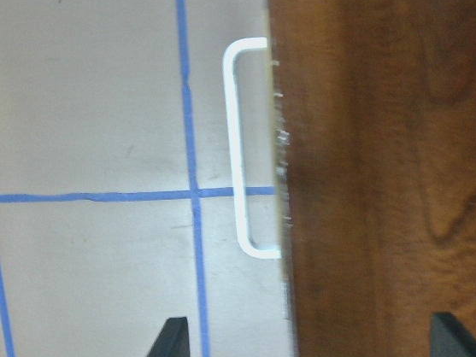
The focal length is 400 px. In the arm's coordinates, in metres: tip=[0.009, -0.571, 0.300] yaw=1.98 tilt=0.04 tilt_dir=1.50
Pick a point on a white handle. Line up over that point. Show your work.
White handle: pixel (249, 43)
Where the gripper would land: (290, 251)
Offset right in the image ≈ -0.028 m
Offset up in the image ≈ 0.171 m
Image right, in the arm's axes = (cos(yaw), sin(yaw)) = (cos(1.98), sin(1.98)) = (-0.398, 0.917)
Image up, in the arm's axes = (-sin(yaw), cos(yaw)) = (-0.917, -0.398)
Move = offset right × image right + offset up × image up = -0.028 × (-0.398, 0.917) + 0.171 × (-0.917, -0.398) = (-0.146, -0.094) m
Goal = tip + move = (0.009, -0.571) + (-0.146, -0.094) = (-0.137, -0.665) m
Length of the move = √((-0.146)² + (-0.094)²) = 0.174 m
Already lined up (within 0.02 m)? 0.174 ≥ 0.02, so no
